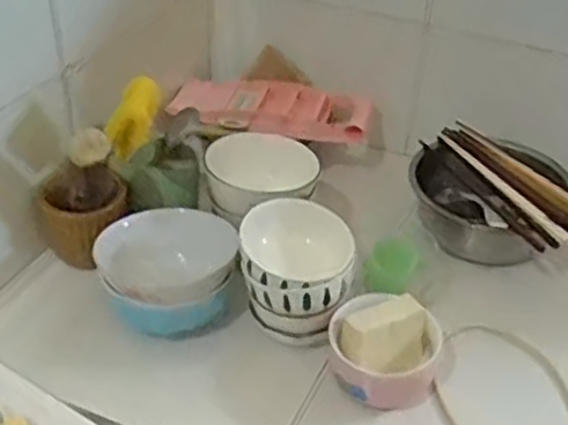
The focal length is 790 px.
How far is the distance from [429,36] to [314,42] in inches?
7.35

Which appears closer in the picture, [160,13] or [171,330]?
[171,330]

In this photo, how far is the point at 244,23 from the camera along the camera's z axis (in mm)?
1186

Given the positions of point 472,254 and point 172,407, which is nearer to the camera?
point 172,407

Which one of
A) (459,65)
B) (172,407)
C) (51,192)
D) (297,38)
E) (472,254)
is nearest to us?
(172,407)

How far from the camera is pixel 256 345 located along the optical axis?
0.799 metres

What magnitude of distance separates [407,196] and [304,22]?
31.6cm

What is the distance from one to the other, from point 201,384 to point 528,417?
0.340 metres

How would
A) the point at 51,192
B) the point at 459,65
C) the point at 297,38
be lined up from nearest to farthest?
the point at 51,192
the point at 459,65
the point at 297,38

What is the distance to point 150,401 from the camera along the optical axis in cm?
76.5

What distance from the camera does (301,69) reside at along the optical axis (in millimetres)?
1192

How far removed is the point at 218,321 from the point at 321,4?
1.760ft

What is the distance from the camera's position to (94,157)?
78.5 centimetres

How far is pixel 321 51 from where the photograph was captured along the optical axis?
1.177m

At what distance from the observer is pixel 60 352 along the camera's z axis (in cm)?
79.9

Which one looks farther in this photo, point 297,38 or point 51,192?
point 297,38

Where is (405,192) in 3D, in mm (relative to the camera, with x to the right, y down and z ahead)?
(162, -27, 1045)

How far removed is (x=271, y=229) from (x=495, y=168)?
1.098 feet

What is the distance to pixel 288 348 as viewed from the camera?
31.32 inches

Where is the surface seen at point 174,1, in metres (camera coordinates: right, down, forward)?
(-0.163, -0.314, 1.175)

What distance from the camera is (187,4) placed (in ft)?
3.859

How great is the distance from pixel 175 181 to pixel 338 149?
327 millimetres

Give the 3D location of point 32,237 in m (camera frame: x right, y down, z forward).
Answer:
(-0.289, 0.029, 0.915)
